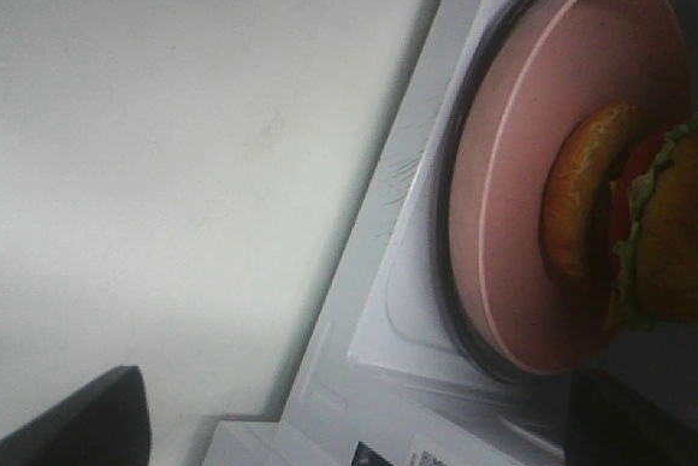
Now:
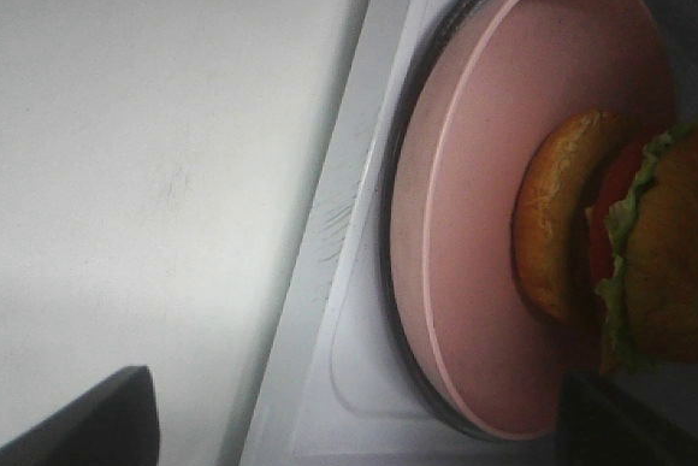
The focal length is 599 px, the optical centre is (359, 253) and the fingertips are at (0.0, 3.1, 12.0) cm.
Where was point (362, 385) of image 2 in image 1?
[409, 315]
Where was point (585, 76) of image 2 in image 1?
[619, 72]
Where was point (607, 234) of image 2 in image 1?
[627, 202]
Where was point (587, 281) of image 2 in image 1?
[605, 243]
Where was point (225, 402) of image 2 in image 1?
[286, 322]
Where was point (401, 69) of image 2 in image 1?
[472, 46]
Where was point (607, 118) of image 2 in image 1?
[634, 110]
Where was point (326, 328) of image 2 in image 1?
[387, 259]
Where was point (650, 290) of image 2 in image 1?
[658, 252]
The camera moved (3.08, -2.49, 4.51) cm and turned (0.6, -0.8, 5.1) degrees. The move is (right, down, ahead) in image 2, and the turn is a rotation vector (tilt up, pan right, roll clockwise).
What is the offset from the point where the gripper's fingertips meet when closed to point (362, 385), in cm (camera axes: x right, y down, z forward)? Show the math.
Same point in image 1: (409, 315)
Lens distortion: small
With the camera's turn undone = (409, 315) rotated by (-0.6, 0.8, -5.1) degrees = (423, 316)
Shift in y = 316 - 385 = -69 px
Pixels from centre = 316 - 253 = 63 px
Depth = (focal length · move down - pixels from centre · move ahead) / shift = (599 · (-2.49) - 63 · 4.51) / (-69) = (-1491.51 - 284.13) / (-69) = -1775.64 / (-69) = 25.7 cm
Right of the camera = (x - centre x) · depth / focal length = (362 - 359) · 25.7 / 599 = 0.1 cm
Down from the camera = (y - centre y) · depth / focal length = (385 - 253) · 25.7 / 599 = 5.7 cm
From the fingertips = (right, down, depth) - fingertips = (0.1, 5.7, 25.7) - (0.0, 3.1, 12.0) = (0.1, 2.6, 13.7) cm
Between the fingers? no
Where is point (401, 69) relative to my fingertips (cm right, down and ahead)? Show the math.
Same point in image 1: (472, 46)
Lens distortion: small
With the camera's turn undone = (472, 46) rotated by (-0.6, 0.8, -5.1) degrees = (462, 43)
Shift in x = 462 - 401 = 61 px
Pixels from centre = 462 - 359 = 103 px
Depth = (focal length · move right - pixels from centre · move ahead) / shift = (599 · 3.08 - 103 · 4.51) / 61 = (1844.92 - 464.53) / 61 = 1380.39 / 61 = 22.6 cm
Right of the camera = (x - centre x) · depth / focal length = (401 - 359) · 22.6 / 599 = 1.6 cm
Down from the camera = (y - centre y) · depth / focal length = (69 - 253) · 22.6 / 599 = -6.9 cm
From the fingertips = (right, down, depth) - fingertips = (1.6, -6.9, 22.6) - (0.0, 3.1, 12.0) = (1.6, -10.0, 10.6) cm
Between the fingers? no
